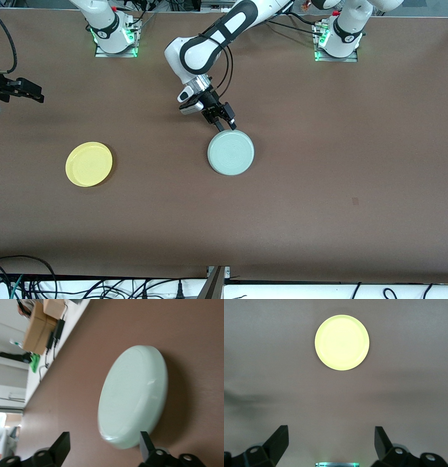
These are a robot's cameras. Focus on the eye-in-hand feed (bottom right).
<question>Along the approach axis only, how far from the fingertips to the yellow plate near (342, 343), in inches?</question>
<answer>14 in</answer>
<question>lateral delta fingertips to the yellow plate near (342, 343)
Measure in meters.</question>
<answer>right 0.01 m</answer>
